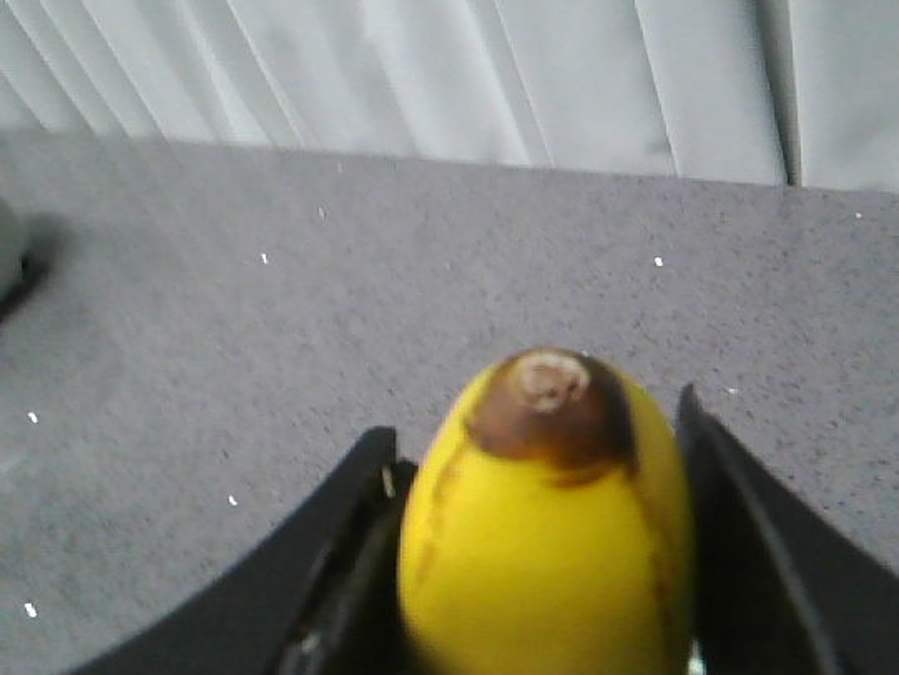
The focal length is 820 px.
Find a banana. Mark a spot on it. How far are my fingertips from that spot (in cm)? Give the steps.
Where the fingertips would meet: at (547, 484), depth ≈ 11.7 cm
Banana: at (549, 536), depth ≈ 7.8 cm
Forward = object depth - fingertip depth = 7.8 - 11.7 = -3.9 cm
Right of the fingertips ≈ -0.1 cm
Down from the fingertips ≈ -0.6 cm
Distance = √(forward² + right² + down²) = √((-3.9)² + (-0.1)² + (-0.6)²) = 3.9 cm
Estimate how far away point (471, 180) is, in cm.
72.2
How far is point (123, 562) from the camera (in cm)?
47.7
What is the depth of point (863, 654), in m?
0.06
